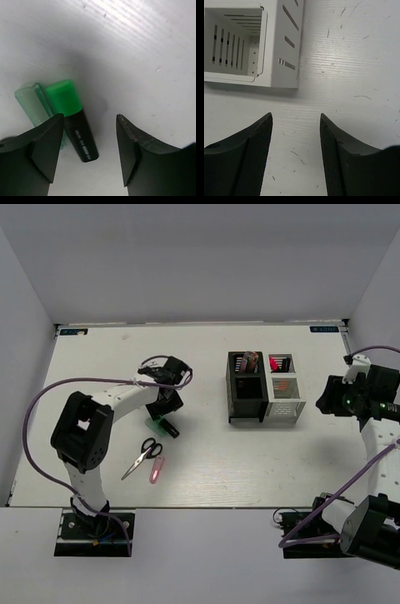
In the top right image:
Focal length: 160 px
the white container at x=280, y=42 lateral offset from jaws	0.020m left
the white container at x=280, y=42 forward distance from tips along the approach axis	0.092m
